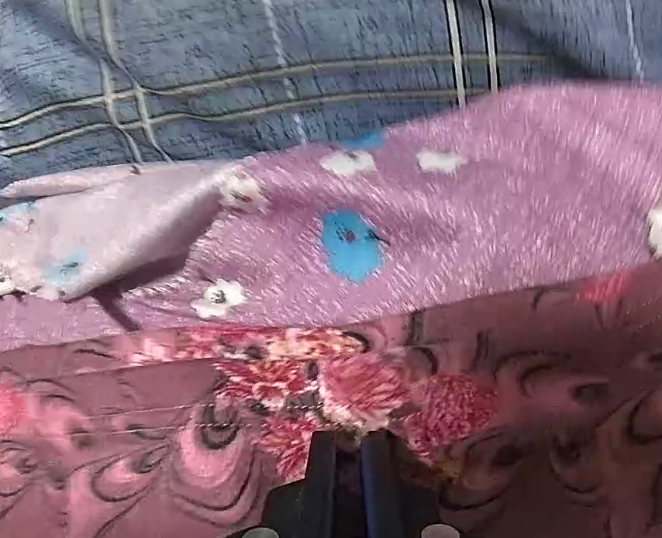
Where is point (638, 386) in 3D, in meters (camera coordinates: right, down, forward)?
(0.074, 0.026, 0.095)

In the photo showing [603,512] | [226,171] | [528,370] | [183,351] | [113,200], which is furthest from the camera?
[113,200]

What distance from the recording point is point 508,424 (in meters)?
0.099

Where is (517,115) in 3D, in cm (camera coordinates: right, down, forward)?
(6.7, -5.7, 15.8)

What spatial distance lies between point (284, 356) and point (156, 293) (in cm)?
7.1

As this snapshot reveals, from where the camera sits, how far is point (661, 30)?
0.150 m

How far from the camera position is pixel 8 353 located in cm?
14.2

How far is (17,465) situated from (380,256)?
135 millimetres

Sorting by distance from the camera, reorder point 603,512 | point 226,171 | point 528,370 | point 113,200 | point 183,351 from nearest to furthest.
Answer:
point 603,512 → point 528,370 → point 183,351 → point 226,171 → point 113,200

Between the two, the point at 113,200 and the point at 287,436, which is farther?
the point at 113,200

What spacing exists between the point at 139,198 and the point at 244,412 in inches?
4.07

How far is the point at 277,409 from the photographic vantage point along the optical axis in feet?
0.375

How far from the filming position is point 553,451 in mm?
93

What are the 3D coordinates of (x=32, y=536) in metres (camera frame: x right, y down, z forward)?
(-0.090, 0.076, 0.104)

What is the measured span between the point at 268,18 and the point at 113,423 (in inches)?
6.21

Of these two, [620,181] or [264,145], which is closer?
[620,181]

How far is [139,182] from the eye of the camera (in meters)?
0.181

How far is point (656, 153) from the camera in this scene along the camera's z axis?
0.138 metres

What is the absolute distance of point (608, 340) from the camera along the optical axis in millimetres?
105

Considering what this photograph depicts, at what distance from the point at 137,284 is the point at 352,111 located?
110 mm

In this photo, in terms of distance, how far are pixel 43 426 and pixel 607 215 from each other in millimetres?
191

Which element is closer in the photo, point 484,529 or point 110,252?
point 484,529

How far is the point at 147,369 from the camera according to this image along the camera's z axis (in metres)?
0.130
